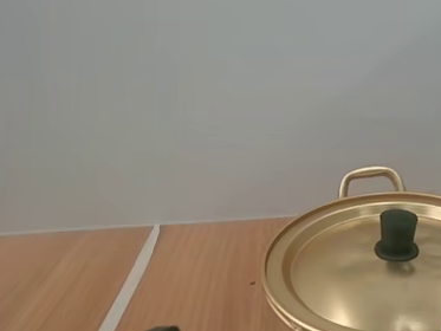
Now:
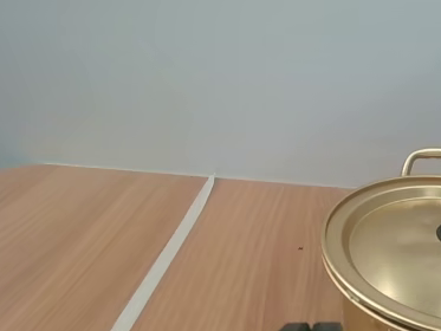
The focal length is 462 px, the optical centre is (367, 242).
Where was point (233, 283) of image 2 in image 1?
[186, 329]
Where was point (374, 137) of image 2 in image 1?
[312, 163]
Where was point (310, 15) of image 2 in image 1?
[230, 55]
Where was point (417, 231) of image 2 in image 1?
[356, 251]
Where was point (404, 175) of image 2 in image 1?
[340, 198]
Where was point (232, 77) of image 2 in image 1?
[162, 124]
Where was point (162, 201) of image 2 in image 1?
[108, 257]
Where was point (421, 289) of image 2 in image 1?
[363, 308]
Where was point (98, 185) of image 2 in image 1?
[39, 249]
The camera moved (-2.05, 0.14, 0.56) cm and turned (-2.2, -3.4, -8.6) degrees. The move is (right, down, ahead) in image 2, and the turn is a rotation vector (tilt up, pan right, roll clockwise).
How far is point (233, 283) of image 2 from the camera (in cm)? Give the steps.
Match in image 1: (186, 329)
Lens distortion: small
Without the rotation = (186, 329) rotated by (2.2, 3.4, 8.6) degrees = (208, 284)
Parallax in x = 208 - 233 = -25 px
Pixels from centre = 208 - 367 = -159 px
Depth = (focal length · move right - pixels from centre · move ahead) / parallax = (462 · (-2.05) - (-159) · 0.56) / (-25) = (-947.1 - (-89.04)) / (-25) = -858.06 / (-25) = 34.3 cm
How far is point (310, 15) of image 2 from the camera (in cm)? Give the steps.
Match in image 1: (230, 55)
Lens distortion: small
Without the rotation = (230, 55) rotated by (2.2, 3.4, 8.6) degrees = (288, 20)
Parallax in x = 288 - 310 = -22 px
Pixels from centre = 288 - 367 = -79 px
Depth = (focal length · move right - pixels from centre · move ahead) / parallax = (462 · (-2.05) - (-79) · 0.56) / (-22) = (-947.1 - (-44.24)) / (-22) = -902.86 / (-22) = 41.0 cm
